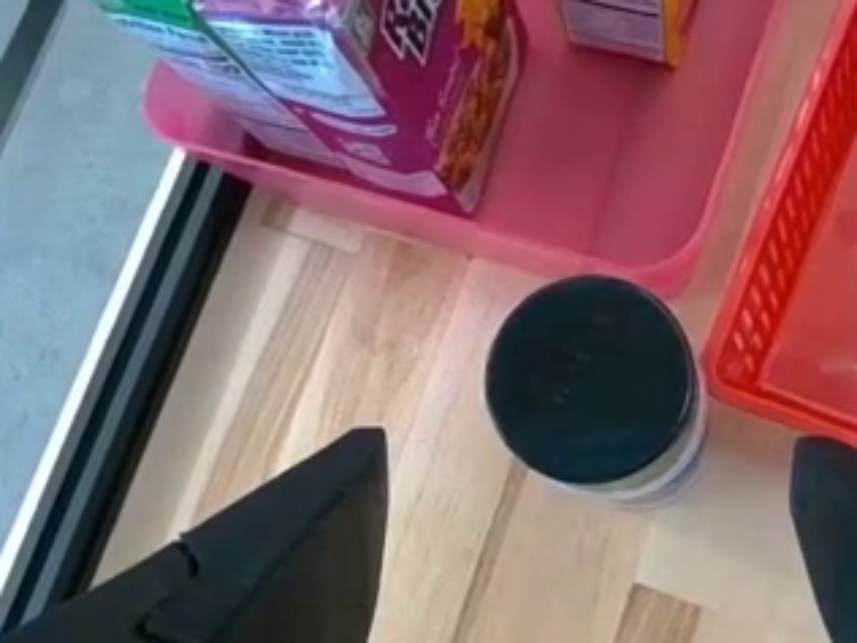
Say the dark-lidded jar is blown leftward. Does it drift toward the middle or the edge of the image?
The middle.
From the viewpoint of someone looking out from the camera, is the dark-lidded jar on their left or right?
Right.
